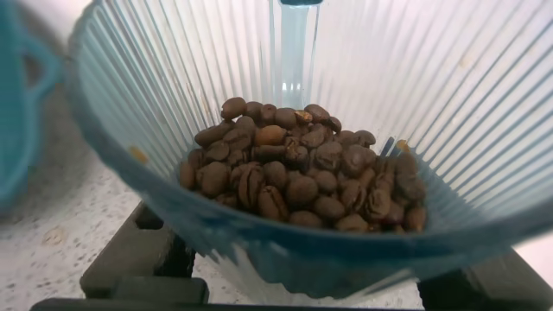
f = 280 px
Operator: How far from the camera would you say the spot at pixel 29,257 is? I need it in mm. Return JSON.
Robot: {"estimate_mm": 192}
Operator: Distance between the spot at pixel 48,270 and the spot at pixel 34,221 please
I need it in mm. Return JSON.
Robot: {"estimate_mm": 38}
Operator: Estimate the camera's range to the spot at pixel 30,41. I need it in mm. Return JSON.
Robot: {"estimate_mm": 175}
Operator: If you stretched a string from the spot at pixel 42,122 straight to the spot at pixel 29,257, how long would it be? I need it in mm. Return JSON.
Robot: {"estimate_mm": 111}
Operator: Under 400 mm from the camera, the spot at pixel 89,231? Return JSON.
Robot: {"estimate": true}
Operator: What is the depth value of the spot at pixel 34,221? I need it in mm. Return JSON.
Robot: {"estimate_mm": 202}
Operator: I'd like the distance from the camera to the spot at pixel 38,276. I need it in mm. Return JSON.
Robot: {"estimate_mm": 190}
Operator: Is the spot at pixel 42,122 more remote from the camera than the spot at pixel 48,270? Return JSON.
Robot: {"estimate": true}
